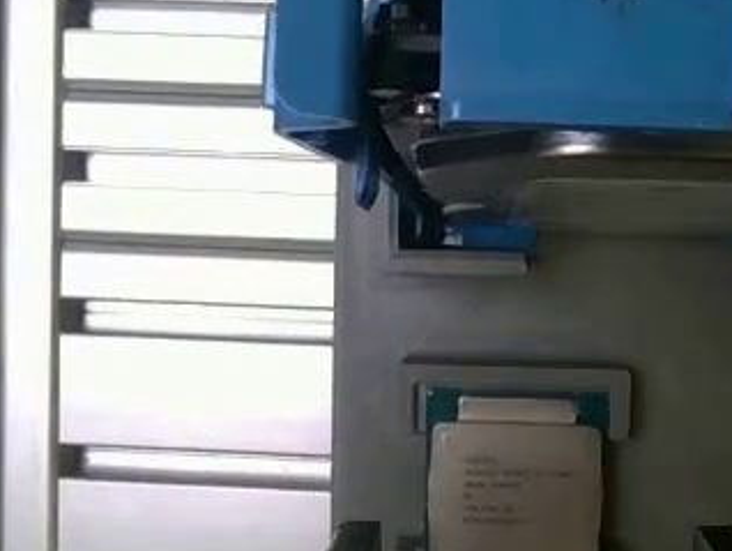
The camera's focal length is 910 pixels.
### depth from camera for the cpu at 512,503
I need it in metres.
Depth: 0.218 metres.

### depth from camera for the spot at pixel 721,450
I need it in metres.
Depth: 0.224 metres.

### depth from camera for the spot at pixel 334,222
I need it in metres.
Depth: 0.242 metres.

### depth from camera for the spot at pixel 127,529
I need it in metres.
Depth: 0.254 metres.

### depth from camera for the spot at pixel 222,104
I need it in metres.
Depth: 0.246 metres.

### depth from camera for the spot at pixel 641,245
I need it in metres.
Depth: 0.225 metres.

